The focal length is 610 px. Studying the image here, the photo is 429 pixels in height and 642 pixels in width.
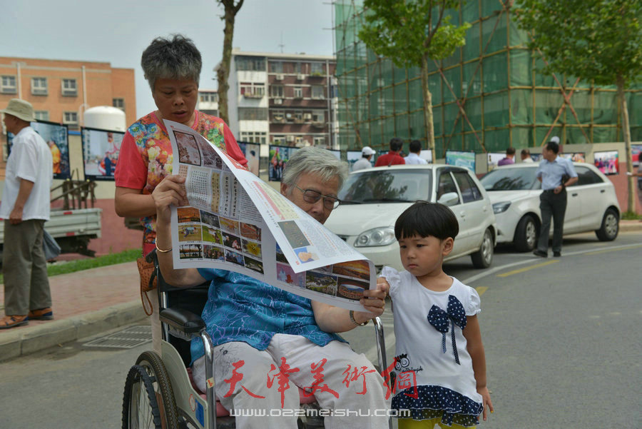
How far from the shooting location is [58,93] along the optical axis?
58438 mm

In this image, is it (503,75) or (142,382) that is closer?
(142,382)

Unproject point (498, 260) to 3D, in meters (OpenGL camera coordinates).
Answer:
(2.79, -0.73, -9.62)

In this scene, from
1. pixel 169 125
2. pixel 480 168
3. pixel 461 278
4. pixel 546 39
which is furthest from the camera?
pixel 480 168

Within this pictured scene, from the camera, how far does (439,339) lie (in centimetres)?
214

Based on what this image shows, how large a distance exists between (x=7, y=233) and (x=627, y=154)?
17.0 meters

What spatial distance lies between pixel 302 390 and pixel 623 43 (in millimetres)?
17033

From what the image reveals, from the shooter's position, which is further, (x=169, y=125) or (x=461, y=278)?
(x=461, y=278)

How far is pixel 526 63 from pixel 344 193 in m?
19.8

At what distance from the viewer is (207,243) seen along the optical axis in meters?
2.03

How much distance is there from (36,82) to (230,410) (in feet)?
208

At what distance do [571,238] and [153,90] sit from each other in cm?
1239

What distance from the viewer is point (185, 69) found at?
2.52 m

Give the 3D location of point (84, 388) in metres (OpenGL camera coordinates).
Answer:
(-1.63, -1.20, -4.22)

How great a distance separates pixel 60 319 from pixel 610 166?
1837 centimetres

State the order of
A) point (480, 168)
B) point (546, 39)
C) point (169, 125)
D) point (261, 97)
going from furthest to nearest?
point (261, 97)
point (480, 168)
point (546, 39)
point (169, 125)

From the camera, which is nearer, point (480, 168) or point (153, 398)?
point (153, 398)

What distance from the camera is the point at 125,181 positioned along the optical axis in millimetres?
2615

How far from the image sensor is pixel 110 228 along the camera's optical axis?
14.7 meters

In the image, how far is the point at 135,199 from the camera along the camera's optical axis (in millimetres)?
2531

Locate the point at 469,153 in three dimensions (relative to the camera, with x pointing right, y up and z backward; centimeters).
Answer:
(508, 210, -2089)

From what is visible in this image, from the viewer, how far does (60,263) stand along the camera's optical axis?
11.6 metres

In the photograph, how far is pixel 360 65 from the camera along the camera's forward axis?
37344mm
